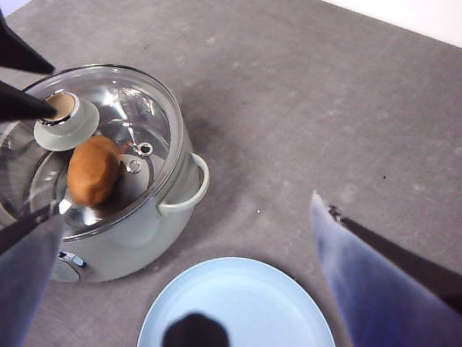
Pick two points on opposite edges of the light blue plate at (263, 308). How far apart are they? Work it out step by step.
True size ≈ 16.9 cm
Edges: (155, 301), (313, 301)
Size in the image = 313 - 155 = 158 px
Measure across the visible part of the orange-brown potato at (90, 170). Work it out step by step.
True size ≈ 5.9 cm
Edges: (68, 170), (119, 170)
Size in the image = 119 - 68 = 51 px
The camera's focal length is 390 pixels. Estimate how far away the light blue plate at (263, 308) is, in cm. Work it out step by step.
Depth = focal length · true size / size in the image = 390 · 16.9 / 158 = 41.7 cm
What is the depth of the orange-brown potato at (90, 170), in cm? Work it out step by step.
Depth = focal length · true size / size in the image = 390 · 5.9 / 51 = 45.1 cm
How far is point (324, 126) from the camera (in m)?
0.572
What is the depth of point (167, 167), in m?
0.412
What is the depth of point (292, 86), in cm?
62.6
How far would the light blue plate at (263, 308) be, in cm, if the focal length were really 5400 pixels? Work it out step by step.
Depth = focal length · true size / size in the image = 5400 · 16.9 / 158 = 577.6 cm
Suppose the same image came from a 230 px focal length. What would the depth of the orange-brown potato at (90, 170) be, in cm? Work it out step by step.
Depth = focal length · true size / size in the image = 230 · 5.9 / 51 = 26.6 cm
